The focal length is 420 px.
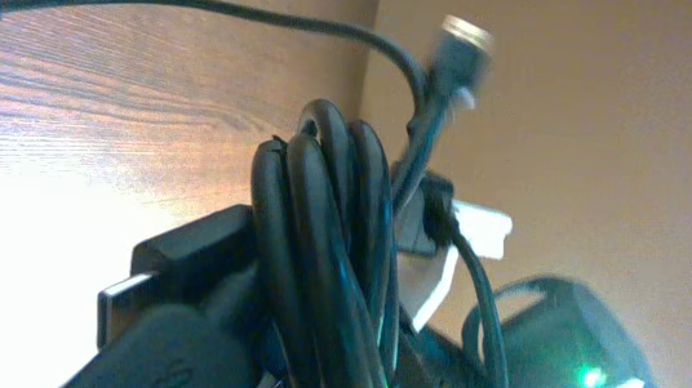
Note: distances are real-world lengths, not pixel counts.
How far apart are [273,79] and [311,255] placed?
0.496 meters

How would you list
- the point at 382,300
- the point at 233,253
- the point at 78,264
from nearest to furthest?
the point at 382,300 < the point at 233,253 < the point at 78,264

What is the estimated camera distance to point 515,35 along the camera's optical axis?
0.776m

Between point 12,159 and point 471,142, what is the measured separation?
71.7 centimetres

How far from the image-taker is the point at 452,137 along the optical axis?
2.726ft

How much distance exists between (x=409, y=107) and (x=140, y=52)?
1.945ft

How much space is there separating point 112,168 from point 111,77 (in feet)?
0.228

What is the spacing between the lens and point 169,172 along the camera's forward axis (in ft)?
1.323

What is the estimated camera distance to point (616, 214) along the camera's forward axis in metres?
0.735

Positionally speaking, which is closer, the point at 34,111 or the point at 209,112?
the point at 34,111

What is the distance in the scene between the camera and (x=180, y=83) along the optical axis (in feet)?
1.283

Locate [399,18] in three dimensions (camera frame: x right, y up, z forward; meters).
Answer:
(0.109, 0.353, 0.847)

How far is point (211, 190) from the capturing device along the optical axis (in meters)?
0.468

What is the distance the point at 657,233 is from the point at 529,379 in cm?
69.1

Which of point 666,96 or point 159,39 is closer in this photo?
point 159,39

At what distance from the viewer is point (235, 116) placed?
0.482m

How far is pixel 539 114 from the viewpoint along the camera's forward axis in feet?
2.530

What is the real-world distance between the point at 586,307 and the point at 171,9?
37.7 cm

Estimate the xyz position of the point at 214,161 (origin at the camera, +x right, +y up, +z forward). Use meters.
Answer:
(-0.141, 0.035, 0.464)

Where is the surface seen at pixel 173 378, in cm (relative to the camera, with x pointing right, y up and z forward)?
(-2.5, -2.7, 6.2)

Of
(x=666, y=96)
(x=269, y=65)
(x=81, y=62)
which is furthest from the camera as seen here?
(x=666, y=96)

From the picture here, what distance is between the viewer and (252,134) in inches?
20.49

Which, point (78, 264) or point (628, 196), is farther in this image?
point (628, 196)
